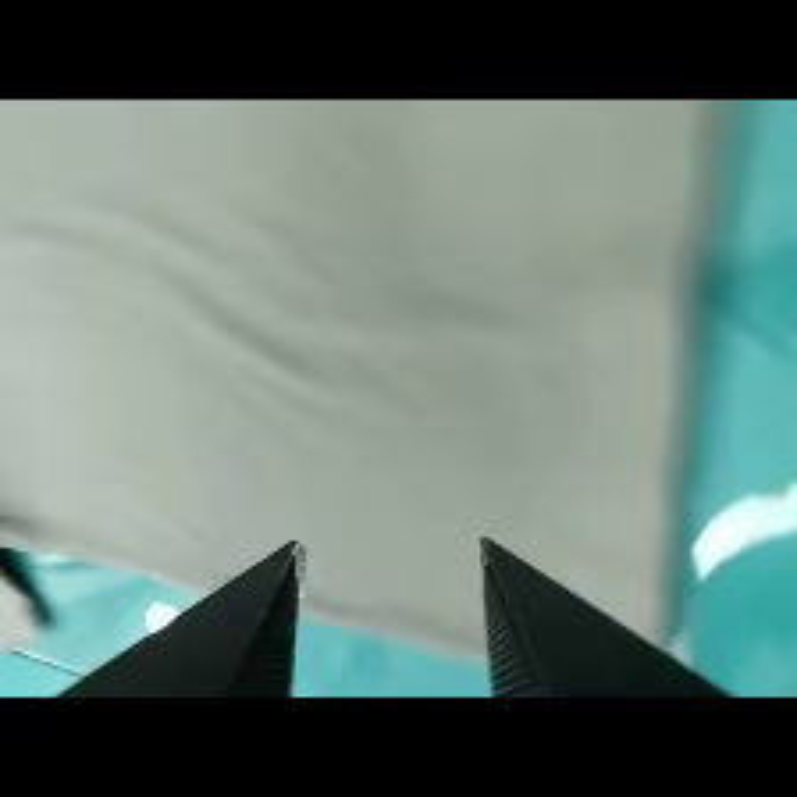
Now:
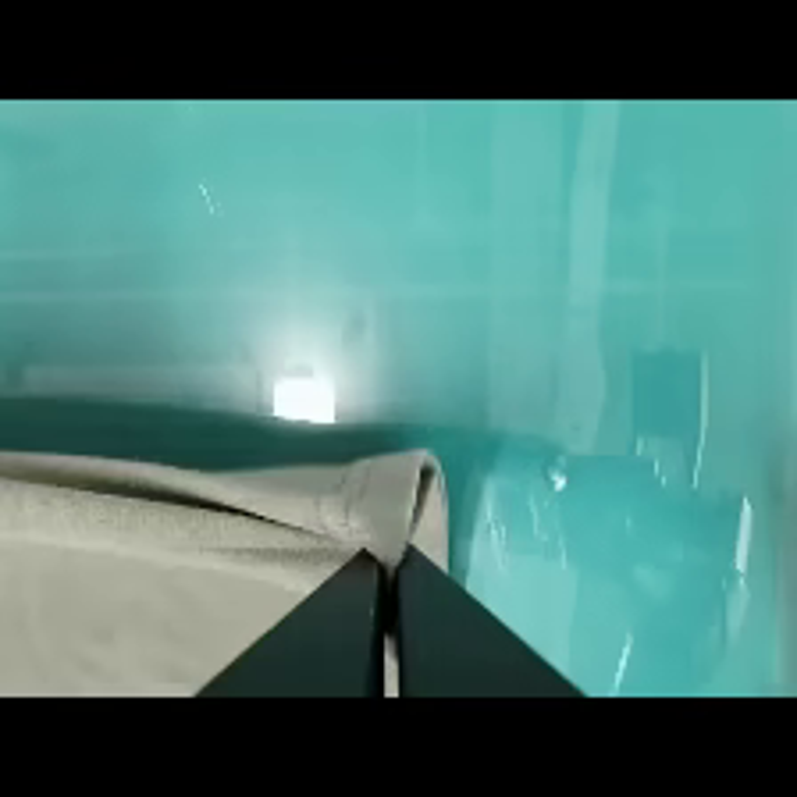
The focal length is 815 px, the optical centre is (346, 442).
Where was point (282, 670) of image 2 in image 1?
on the gripper
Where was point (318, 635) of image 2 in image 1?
on the gripper
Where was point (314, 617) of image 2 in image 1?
on the gripper
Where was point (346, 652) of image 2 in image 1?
on the gripper
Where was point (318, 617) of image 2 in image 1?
on the gripper
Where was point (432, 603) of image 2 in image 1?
on the gripper
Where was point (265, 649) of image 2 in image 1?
on the gripper
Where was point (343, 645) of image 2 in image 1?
on the gripper
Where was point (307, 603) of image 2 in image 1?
on the gripper
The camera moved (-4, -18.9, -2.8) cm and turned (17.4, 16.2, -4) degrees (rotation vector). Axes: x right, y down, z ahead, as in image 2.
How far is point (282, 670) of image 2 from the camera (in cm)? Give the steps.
Same point in image 1: it moves with the camera, so can't triangulate
Estimated depth: about 10.9 cm
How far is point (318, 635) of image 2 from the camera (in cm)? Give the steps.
Same point in image 1: it moves with the camera, so can't triangulate
Estimated depth: about 12.0 cm
